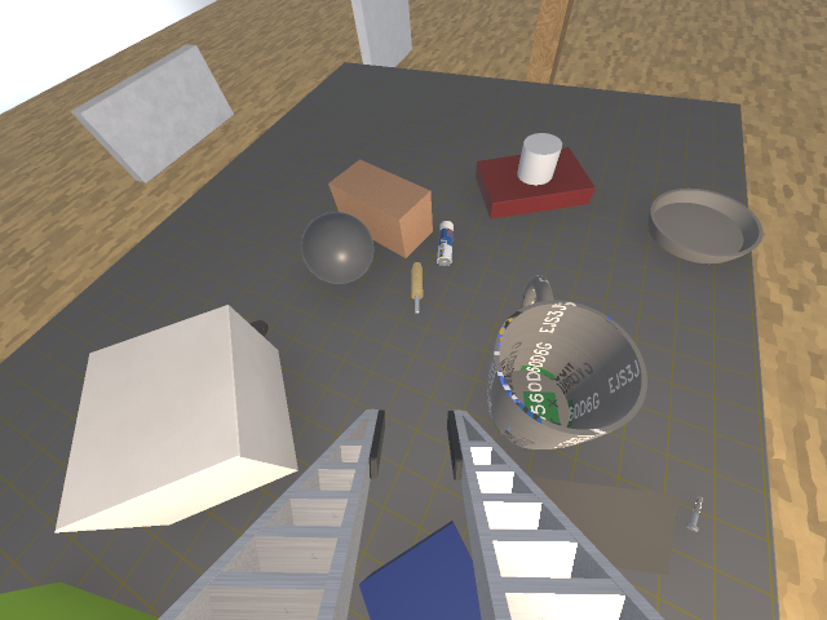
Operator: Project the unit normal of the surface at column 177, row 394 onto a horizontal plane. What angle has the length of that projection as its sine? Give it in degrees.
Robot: 0
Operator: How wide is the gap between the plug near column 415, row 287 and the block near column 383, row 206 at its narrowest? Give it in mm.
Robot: 16
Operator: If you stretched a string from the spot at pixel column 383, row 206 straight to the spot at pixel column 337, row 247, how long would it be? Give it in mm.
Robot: 64
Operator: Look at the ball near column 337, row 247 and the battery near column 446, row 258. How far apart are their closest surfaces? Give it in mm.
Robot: 62
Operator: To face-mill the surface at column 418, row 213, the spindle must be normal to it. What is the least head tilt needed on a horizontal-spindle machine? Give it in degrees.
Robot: 1
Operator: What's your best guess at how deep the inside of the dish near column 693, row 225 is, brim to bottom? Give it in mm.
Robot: 12
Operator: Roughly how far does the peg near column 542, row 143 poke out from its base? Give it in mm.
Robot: 35
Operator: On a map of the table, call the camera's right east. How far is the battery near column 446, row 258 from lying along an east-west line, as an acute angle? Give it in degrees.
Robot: 84
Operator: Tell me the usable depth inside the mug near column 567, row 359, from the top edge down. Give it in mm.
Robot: 89
